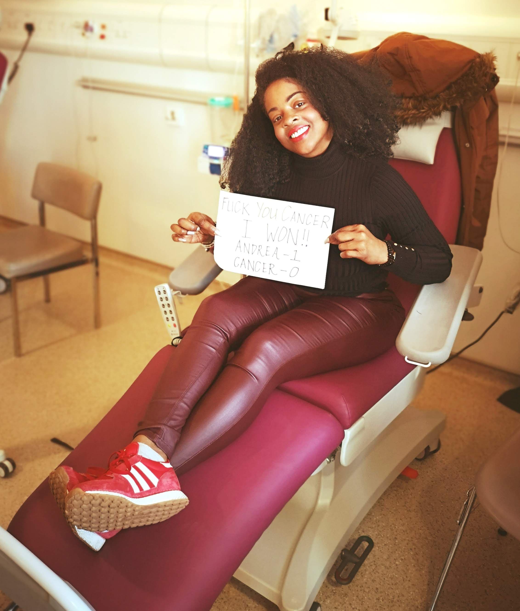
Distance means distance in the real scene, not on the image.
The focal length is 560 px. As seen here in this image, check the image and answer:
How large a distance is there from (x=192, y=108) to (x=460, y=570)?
218 cm

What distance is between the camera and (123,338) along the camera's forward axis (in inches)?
98.6

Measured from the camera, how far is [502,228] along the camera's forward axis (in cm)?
205

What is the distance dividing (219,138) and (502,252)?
1.34 metres

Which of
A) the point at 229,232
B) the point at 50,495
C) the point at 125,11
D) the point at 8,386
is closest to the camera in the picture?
the point at 50,495

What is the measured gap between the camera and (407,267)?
4.36 ft

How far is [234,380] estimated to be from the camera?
1.21 m

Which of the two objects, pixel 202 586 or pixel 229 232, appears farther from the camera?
pixel 229 232

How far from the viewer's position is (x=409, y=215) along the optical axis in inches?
54.2

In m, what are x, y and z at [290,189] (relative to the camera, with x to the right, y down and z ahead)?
(0.08, -0.32, 1.51)

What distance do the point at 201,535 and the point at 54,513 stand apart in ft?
1.06

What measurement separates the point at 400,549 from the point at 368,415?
439mm

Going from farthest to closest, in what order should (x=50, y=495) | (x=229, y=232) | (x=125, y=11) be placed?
(x=125, y=11) → (x=229, y=232) → (x=50, y=495)

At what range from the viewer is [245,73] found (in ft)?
6.96

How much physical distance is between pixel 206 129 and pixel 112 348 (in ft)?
3.62

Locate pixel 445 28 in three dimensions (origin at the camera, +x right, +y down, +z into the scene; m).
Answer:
(0.63, -0.95, 1.91)

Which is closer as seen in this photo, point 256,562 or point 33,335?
point 256,562

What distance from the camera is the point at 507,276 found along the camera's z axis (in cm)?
211

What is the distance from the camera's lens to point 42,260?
2.26m

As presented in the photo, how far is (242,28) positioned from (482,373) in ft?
5.71

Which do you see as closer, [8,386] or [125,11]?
[8,386]

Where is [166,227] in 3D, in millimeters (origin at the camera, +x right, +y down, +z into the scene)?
(-504, -420, 3010)

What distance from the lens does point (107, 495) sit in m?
1.00
